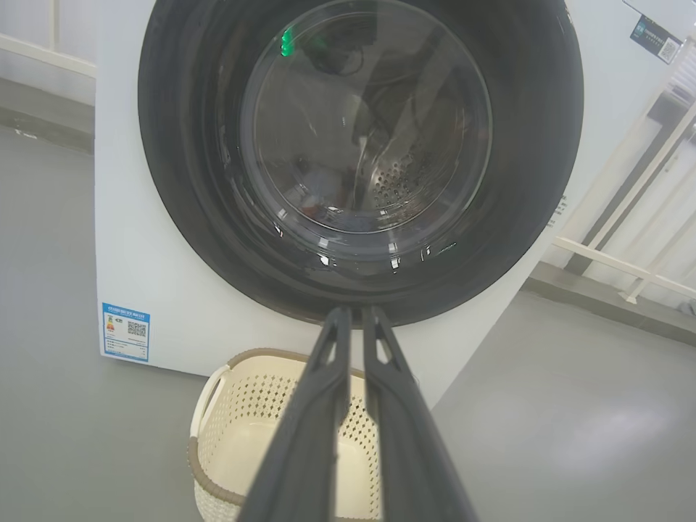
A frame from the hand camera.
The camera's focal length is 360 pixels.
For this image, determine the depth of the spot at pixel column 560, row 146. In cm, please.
around 37.4 cm
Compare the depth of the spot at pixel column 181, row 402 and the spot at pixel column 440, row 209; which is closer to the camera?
the spot at pixel column 440, row 209
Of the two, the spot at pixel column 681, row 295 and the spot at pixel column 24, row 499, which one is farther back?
the spot at pixel column 681, row 295
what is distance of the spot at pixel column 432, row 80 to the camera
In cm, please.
around 37.8 cm
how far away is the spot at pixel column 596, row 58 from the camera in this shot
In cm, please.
around 35.8 cm
